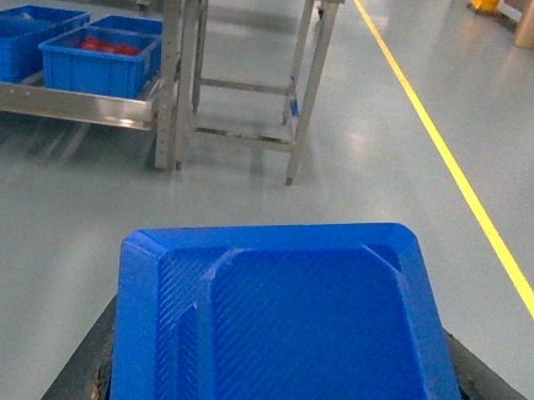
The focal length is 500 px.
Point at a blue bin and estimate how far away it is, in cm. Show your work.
Position in the image: (283, 352)
Endpoints: (115, 350), (447, 350)
Size in the image = 447 - 115 = 332 px
True size ≈ 4.7 cm
Distance = focal length * true size / size in the image = 500 * 4.7 / 332 = 7.1 cm
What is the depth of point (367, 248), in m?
0.071
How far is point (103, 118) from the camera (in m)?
1.765
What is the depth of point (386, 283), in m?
0.068
